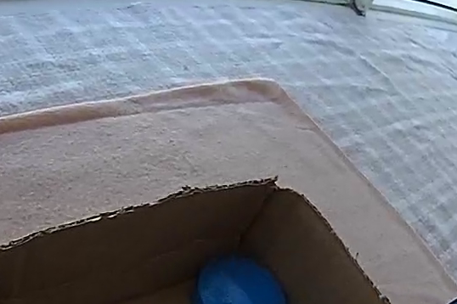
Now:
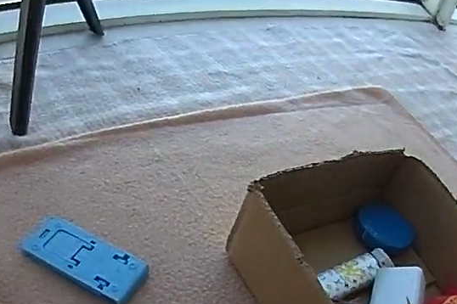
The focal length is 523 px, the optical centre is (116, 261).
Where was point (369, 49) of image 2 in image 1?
[263, 33]
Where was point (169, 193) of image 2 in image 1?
out of view
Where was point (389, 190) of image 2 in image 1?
[253, 237]
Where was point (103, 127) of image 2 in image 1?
out of view
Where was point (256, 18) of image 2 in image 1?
out of view
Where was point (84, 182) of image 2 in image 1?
out of view
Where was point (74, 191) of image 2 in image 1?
out of view
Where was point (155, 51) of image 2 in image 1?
out of view
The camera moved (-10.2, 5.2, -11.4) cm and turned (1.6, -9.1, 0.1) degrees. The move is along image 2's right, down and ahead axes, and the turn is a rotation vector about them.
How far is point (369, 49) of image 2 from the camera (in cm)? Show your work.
In image 1: (263, 33)
Lens distortion: too large to triangulate
Estimated depth ≈ 62.7 cm
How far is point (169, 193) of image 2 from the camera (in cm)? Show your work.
In image 1: out of view, so can't triangulate
Estimated depth ≈ 38.4 cm
